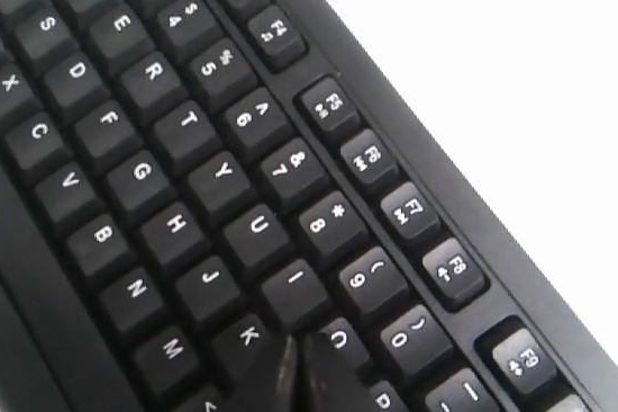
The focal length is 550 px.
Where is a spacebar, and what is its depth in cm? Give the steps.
Position in the image: (106, 405)
Opposite edges: (23, 317), (73, 289)
Apparent span = sqrt((73 - 23)^2 + (317 - 289)^2) = 57 px
Actual span: about 1.6 cm
Distance from the camera = focal length * actual span / apparent span = 550 * 1.6 / 57 = 15.4 cm
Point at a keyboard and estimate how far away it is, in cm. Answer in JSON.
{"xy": [173, 182], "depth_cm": 15.9}
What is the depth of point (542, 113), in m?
0.180
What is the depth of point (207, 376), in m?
0.147
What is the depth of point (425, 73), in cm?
18.4
